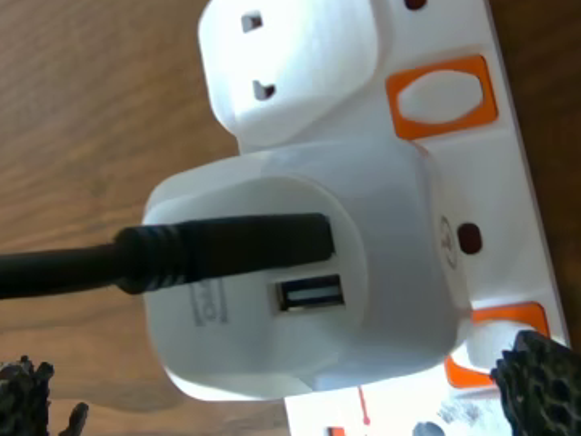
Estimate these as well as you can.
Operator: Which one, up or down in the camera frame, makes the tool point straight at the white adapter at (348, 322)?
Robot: up
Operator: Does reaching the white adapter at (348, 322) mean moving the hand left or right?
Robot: right
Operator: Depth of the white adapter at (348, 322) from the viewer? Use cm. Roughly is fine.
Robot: 9 cm
